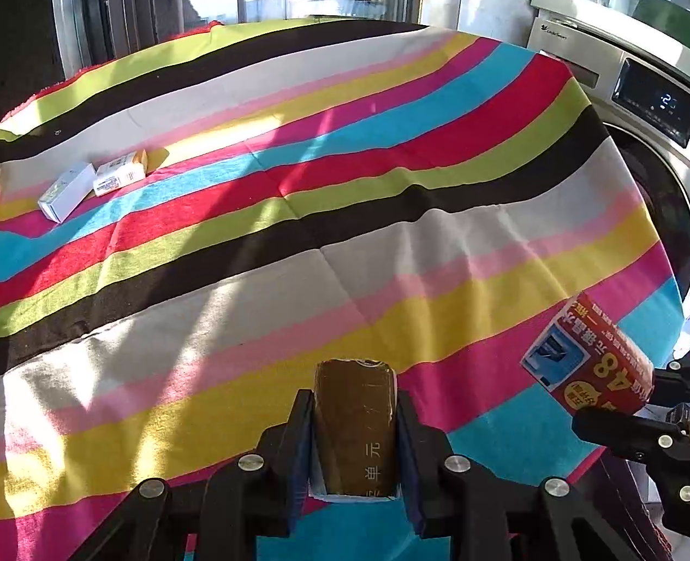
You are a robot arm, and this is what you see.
Need depth of the striped cloth at (247,238) from the camera. I need it in cm. -> Approx. 29.8 cm
What is the depth value of the surface at (421,233) in cm? -> Approx. 30.2 cm
how much farther is the surface at (149,202) compared to the dark gold box at (355,424)
I need it in cm. -> Approx. 25.0 cm
From this vantage point, how far off is the surface at (337,317) in cm? -> Approx. 23.9 cm
